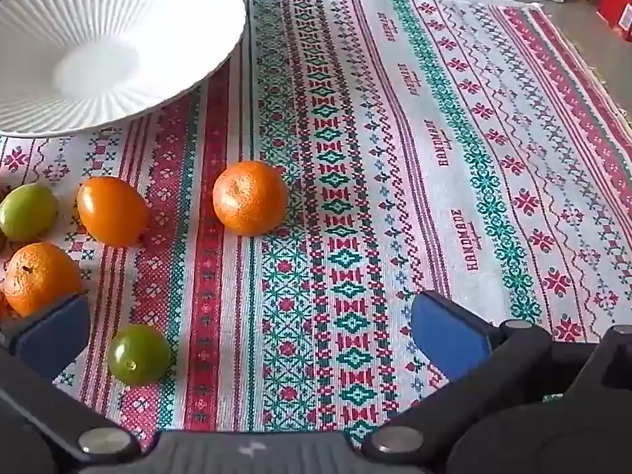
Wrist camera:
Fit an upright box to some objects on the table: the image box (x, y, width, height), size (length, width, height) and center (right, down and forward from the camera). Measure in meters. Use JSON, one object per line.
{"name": "green fruit", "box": [107, 324, 64, 62], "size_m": [0.025, 0.024, 0.021], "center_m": [-0.073, 0.053, 0.198]}
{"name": "orange fruit", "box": [76, 176, 73, 71], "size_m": [0.035, 0.027, 0.031], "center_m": [-0.098, -0.007, 0.229]}
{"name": "orange fruit", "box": [213, 161, 75, 76], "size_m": [0.035, 0.029, 0.029], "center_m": [-0.033, -0.016, 0.245]}

